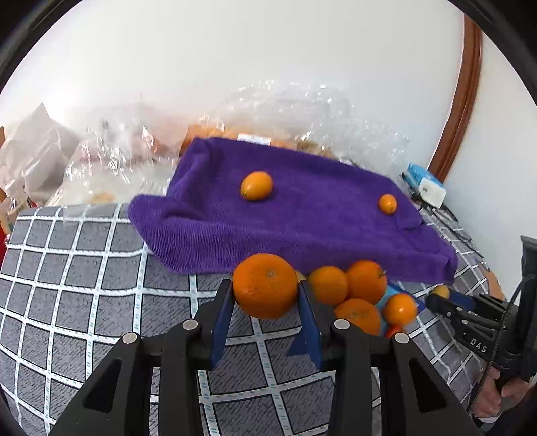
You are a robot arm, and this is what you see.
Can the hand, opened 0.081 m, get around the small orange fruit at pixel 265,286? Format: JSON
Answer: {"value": true}
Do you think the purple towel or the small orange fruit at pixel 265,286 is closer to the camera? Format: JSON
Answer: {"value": "small orange fruit"}
